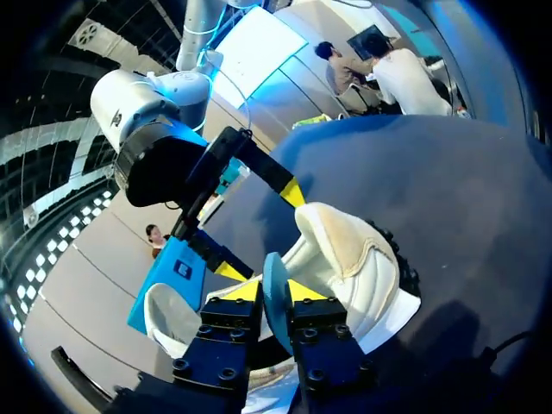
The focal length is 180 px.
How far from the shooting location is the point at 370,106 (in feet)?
4.763

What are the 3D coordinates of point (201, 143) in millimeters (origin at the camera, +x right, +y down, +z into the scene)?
(-68, -63, 152)

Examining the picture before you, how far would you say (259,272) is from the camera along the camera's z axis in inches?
12.35

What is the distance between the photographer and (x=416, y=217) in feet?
0.506

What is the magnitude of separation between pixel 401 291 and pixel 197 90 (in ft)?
1.190

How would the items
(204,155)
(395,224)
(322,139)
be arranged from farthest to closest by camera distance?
(322,139), (395,224), (204,155)

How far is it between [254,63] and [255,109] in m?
0.599

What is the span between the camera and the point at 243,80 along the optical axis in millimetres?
1494

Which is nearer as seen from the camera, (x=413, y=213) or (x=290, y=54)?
(x=413, y=213)

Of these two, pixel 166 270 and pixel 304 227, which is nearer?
pixel 304 227

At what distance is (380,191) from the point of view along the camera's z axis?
0.718ft

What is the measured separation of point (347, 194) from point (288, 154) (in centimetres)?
43.7

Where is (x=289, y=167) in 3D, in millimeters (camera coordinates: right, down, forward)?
(47, -136, 559)

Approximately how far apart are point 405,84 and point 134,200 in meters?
1.335

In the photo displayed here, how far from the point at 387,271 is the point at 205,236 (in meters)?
0.172

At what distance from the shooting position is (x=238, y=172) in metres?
1.629

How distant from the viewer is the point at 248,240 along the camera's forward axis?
17.14 inches

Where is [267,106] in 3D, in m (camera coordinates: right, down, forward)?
(-0.076, -1.195, 1.835)

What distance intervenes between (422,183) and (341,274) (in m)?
0.186

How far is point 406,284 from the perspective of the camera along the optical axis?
0.113m

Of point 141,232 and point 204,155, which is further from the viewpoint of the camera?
point 141,232

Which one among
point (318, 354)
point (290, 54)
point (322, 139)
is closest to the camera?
point (318, 354)

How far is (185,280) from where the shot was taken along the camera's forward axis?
424mm
